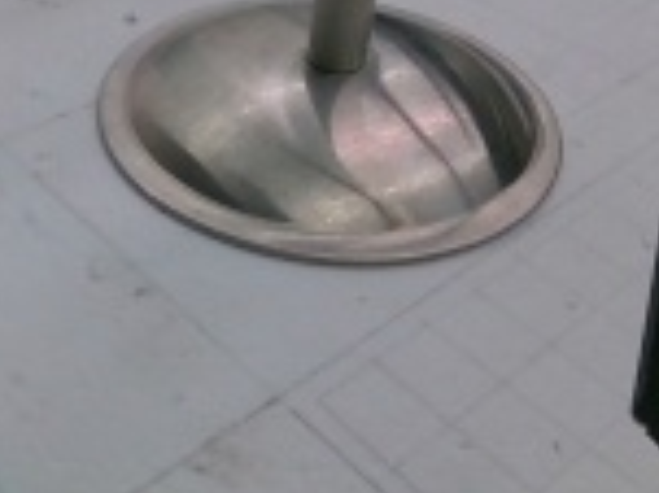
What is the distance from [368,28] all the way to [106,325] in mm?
144

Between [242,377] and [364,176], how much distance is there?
0.086 metres

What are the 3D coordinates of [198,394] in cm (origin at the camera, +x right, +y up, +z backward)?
(-3.2, -3.5, -22.4)

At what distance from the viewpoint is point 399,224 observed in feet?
0.910

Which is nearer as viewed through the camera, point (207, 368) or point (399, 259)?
point (207, 368)

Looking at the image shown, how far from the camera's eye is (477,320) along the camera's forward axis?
0.256 metres

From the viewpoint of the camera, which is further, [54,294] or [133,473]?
[54,294]

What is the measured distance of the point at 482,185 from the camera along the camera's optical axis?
296mm

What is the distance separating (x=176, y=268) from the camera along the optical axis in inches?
10.05

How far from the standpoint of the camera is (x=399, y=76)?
0.331m

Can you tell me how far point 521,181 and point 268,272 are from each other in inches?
3.51

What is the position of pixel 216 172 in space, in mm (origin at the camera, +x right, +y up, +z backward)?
(-35, 22, -284)

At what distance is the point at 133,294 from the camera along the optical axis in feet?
0.806

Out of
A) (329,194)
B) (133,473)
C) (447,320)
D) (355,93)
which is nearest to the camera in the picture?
(133,473)

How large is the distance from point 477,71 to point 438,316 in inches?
4.70

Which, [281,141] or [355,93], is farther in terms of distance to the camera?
[355,93]

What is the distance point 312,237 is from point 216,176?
0.037 meters

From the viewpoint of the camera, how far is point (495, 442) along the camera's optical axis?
0.743ft

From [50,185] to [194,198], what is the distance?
1.73 inches

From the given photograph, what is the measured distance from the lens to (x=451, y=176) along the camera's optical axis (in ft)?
0.972

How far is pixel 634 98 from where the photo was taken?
352 mm

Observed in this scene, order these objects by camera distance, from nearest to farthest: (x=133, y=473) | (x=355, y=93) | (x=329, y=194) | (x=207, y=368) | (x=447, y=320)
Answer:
1. (x=133, y=473)
2. (x=207, y=368)
3. (x=447, y=320)
4. (x=329, y=194)
5. (x=355, y=93)

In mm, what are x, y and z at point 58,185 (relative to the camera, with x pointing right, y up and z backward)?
(-81, 18, -275)
